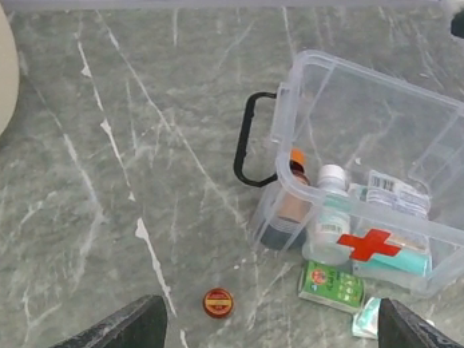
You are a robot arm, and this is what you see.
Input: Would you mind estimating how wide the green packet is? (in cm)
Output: 3.7 cm
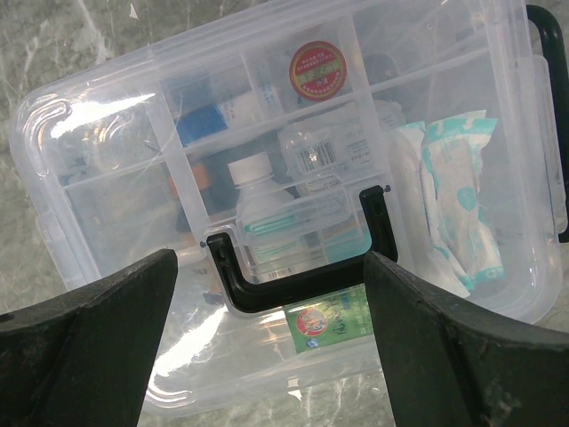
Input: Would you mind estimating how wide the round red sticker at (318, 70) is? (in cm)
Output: 2.3 cm
